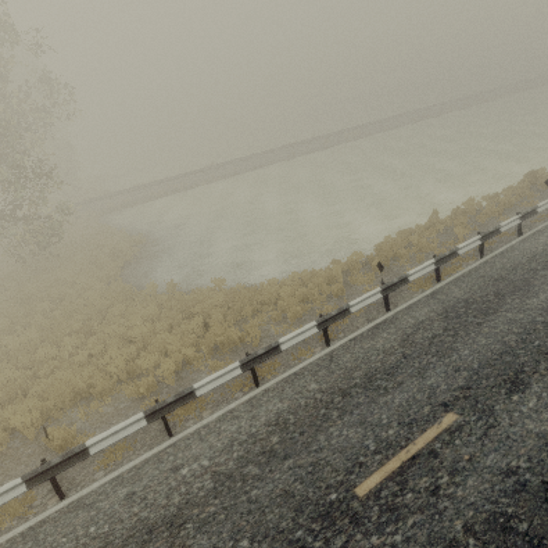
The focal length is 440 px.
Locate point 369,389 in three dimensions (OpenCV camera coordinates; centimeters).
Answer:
(195, 227, 892)

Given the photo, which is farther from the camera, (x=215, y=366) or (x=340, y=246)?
(x=340, y=246)

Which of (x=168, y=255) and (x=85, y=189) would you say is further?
(x=85, y=189)

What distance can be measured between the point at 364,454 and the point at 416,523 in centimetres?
145

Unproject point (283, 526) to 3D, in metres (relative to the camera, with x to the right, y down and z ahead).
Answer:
(0.19, 3.61, 6.75)

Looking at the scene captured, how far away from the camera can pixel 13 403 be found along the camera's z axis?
12.7 metres

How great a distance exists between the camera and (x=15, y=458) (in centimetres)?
1044

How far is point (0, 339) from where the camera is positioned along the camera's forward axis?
16291 mm

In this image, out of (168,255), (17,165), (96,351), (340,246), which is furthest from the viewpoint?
(168,255)

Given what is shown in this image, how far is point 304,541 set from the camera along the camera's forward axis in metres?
6.44

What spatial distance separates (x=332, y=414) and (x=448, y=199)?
16336 mm

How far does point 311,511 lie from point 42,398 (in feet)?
28.0

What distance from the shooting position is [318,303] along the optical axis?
1323cm

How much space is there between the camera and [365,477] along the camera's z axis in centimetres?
706

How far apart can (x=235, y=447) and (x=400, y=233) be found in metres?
10.7

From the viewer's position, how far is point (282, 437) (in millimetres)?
8407

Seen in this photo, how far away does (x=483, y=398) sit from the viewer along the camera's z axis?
7.80 m

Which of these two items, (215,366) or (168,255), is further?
(168,255)

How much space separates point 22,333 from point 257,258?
876 cm

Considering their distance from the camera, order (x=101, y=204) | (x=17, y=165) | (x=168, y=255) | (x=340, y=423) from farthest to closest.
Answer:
(x=101, y=204)
(x=168, y=255)
(x=17, y=165)
(x=340, y=423)
